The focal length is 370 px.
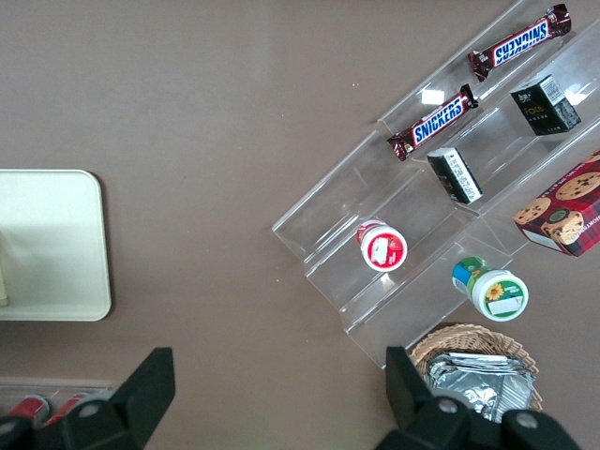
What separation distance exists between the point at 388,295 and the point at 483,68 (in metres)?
0.339

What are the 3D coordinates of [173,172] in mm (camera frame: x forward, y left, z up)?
(591, 209, 78)

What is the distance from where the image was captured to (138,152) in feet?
1.927

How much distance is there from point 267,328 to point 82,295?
31.6 centimetres

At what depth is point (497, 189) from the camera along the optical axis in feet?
1.813

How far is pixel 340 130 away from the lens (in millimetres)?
577

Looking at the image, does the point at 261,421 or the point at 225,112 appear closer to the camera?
the point at 225,112

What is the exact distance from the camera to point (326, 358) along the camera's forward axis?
641 millimetres

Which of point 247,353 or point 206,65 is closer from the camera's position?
point 206,65

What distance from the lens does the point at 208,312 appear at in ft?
2.065

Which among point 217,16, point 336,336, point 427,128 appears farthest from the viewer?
point 336,336

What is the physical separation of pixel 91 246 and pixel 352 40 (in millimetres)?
527

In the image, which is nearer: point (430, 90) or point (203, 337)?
point (430, 90)

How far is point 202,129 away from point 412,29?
0.348 m

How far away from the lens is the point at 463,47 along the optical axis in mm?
556

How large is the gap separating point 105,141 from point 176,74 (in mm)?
154

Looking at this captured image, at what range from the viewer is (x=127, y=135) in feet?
1.915

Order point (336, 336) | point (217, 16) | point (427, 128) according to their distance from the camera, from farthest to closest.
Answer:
point (336, 336) > point (217, 16) > point (427, 128)

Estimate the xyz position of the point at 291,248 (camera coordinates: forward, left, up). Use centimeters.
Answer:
(60.8, 2.4, -4.3)

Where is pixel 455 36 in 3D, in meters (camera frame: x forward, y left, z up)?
(0.555, -0.221, 0.276)

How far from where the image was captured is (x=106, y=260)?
24.36 inches

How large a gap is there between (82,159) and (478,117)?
611 millimetres

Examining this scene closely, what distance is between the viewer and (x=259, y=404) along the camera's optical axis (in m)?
0.657
